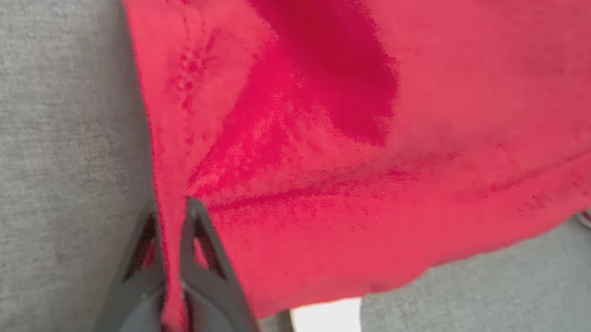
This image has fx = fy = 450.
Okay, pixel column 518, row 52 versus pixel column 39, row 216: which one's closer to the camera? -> pixel column 39, row 216
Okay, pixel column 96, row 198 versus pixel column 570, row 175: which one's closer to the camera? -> pixel column 96, row 198
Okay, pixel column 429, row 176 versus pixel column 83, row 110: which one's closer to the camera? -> pixel column 83, row 110
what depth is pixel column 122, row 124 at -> 11.1 centimeters
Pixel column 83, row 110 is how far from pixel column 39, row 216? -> 2.9 centimeters
